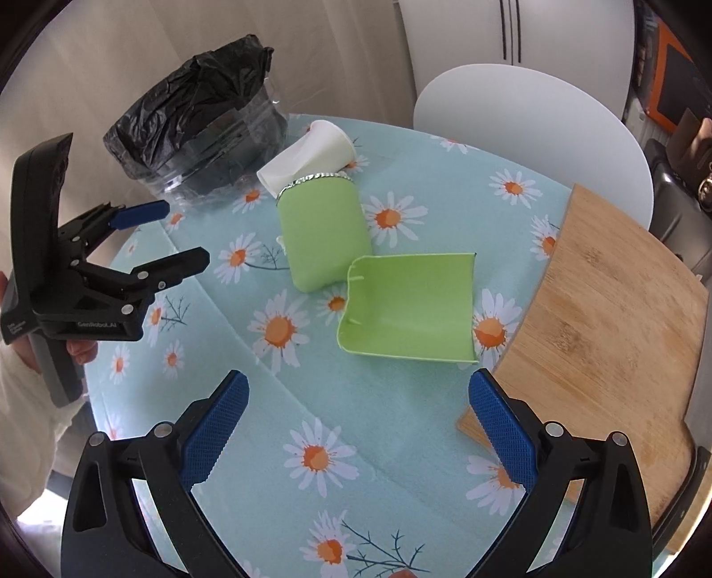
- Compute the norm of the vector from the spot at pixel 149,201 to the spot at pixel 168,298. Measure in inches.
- I'd say 18.9 in.
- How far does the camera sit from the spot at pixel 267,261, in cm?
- Around 25.3 cm.
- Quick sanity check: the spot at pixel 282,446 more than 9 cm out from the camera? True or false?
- true
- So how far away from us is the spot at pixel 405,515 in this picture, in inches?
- Maybe 5.2 in.
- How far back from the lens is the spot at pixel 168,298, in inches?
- 10.8 in or so.
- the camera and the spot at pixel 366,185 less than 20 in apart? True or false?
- true
